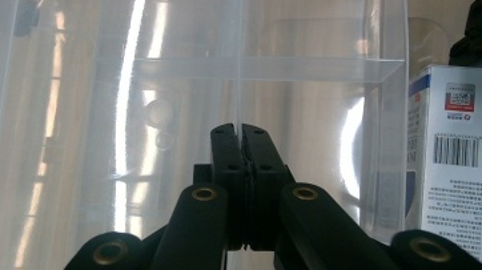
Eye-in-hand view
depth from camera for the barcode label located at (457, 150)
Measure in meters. 0.174 m
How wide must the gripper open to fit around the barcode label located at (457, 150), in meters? 0.016 m
